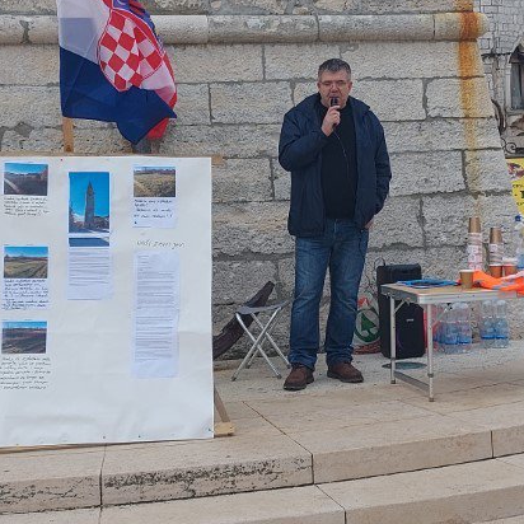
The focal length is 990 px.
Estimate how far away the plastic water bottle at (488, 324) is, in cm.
695.3
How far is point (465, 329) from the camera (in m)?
6.797
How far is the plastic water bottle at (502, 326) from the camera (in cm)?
690.2
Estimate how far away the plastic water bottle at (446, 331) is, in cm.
677.3
